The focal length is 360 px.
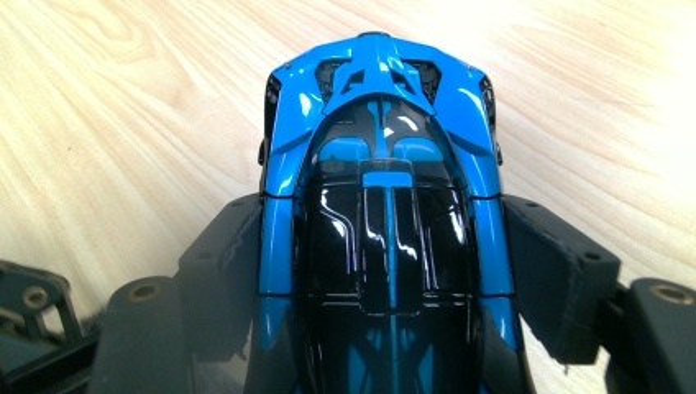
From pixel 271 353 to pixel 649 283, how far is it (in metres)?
0.07

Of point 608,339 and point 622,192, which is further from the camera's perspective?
point 622,192

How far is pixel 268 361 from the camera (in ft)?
0.23

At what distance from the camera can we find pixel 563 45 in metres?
0.21

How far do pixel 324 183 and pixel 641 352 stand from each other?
0.06m

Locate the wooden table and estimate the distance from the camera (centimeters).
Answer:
[123,99], 23.6 centimeters

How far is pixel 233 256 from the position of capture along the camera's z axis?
0.07 metres

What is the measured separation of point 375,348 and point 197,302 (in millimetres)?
36

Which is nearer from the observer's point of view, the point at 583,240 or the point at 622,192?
the point at 583,240

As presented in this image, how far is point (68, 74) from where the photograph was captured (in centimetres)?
25.3

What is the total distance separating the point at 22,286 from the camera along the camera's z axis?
98 mm

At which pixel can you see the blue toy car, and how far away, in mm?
(381, 164), 80 mm

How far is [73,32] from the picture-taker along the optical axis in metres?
0.27

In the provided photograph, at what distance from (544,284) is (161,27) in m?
0.29

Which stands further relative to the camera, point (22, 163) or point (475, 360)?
point (22, 163)

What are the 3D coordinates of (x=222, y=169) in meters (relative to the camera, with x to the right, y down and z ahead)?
(-0.072, -0.015, 0.204)

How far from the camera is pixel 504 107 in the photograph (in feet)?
0.65

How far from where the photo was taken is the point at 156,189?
20.4 centimetres

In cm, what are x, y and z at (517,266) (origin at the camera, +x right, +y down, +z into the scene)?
(3.8, 1.6, 7.9)
